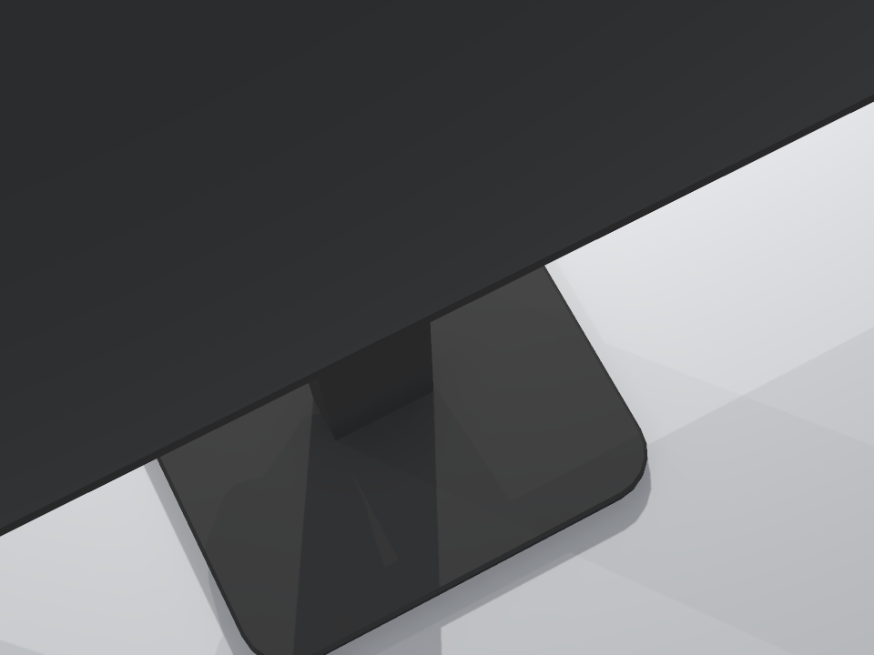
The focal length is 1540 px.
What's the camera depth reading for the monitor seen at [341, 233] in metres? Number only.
0.512

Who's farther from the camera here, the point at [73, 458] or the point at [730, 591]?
point at [730, 591]

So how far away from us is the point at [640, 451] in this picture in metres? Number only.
0.761

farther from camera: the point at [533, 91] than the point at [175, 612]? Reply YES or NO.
NO

